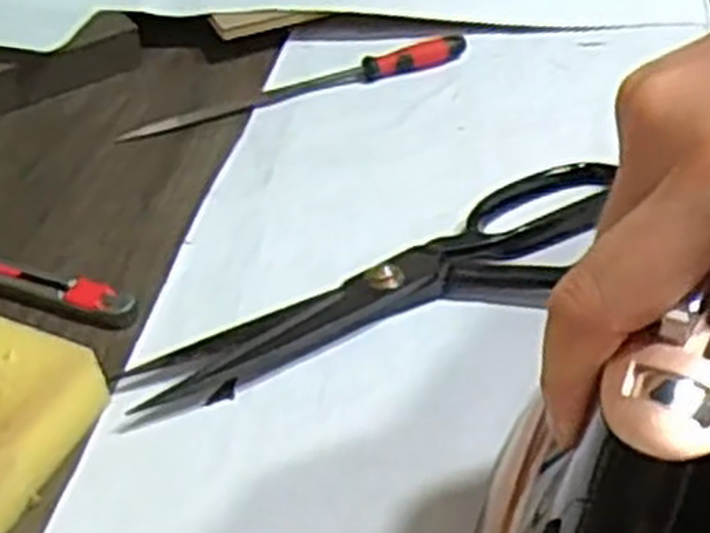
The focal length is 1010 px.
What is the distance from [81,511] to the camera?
0.34 meters

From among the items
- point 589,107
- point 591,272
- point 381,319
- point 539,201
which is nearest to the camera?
point 591,272

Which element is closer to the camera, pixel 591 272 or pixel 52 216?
pixel 591 272

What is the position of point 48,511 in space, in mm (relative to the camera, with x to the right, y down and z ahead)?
(-106, 85, 345)

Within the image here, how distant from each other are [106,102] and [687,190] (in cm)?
40.2

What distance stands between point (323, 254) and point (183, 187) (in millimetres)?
97

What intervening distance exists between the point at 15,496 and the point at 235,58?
320 millimetres

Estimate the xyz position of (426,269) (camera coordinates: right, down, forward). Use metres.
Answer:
(0.030, 0.001, 0.426)

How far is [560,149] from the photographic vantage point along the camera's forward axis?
1.666 feet

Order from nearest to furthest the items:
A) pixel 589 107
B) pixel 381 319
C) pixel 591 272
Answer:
pixel 591 272, pixel 381 319, pixel 589 107

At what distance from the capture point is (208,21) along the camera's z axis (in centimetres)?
58.5

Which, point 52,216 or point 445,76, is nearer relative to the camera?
point 52,216

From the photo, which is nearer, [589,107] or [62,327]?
[62,327]

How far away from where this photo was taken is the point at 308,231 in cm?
45.4

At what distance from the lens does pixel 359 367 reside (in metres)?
0.40

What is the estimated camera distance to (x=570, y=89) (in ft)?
1.79

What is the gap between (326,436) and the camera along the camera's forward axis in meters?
0.37

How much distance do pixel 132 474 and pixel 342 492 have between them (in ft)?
0.25

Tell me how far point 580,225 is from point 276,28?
0.23 meters

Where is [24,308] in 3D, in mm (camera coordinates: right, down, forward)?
(-143, 18, 430)

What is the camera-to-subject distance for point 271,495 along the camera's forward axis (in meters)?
0.35

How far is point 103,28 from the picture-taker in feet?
1.88

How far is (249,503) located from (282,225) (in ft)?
0.48
